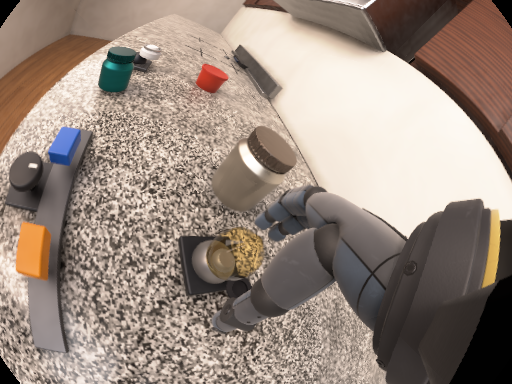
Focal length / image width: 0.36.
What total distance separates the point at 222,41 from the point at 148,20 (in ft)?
6.79

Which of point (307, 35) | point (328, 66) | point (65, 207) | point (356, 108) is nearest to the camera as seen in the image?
point (65, 207)

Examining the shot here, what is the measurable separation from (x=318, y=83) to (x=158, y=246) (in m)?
0.85

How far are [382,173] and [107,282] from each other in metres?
0.67

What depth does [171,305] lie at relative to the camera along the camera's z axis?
6.82 inches

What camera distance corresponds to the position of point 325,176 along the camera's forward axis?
0.64 metres

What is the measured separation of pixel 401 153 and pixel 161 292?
656 mm

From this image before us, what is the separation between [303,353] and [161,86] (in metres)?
0.69

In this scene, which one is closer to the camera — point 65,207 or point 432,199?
point 65,207

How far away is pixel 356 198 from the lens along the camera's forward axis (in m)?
0.54

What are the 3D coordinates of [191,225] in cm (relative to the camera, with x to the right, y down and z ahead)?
(-9.6, 5.0, 25.7)

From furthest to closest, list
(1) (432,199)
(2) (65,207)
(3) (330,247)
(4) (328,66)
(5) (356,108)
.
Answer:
(4) (328,66)
(5) (356,108)
(1) (432,199)
(2) (65,207)
(3) (330,247)

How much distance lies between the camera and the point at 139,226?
0.20 m

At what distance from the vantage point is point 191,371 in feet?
0.43

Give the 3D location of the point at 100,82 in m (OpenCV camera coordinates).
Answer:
(-0.339, -0.239, 0.244)

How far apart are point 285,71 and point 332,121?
491 mm

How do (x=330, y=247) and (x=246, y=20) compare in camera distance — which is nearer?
(x=330, y=247)

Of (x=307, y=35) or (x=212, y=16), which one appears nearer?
(x=307, y=35)

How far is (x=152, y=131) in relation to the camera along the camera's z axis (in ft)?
0.99

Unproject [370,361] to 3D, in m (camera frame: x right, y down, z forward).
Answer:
(0.329, 0.487, 0.287)

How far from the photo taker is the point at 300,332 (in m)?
0.25

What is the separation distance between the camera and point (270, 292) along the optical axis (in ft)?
0.24

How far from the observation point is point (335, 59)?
2.055ft
